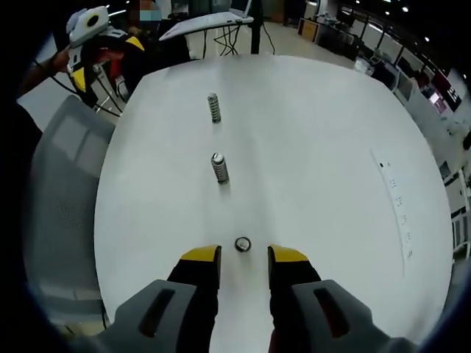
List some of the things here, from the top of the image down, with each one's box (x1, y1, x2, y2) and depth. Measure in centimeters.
1. metal spring: [208, 93, 221, 124], 21.6 cm
2. metal spring: [211, 153, 229, 184], 16.5 cm

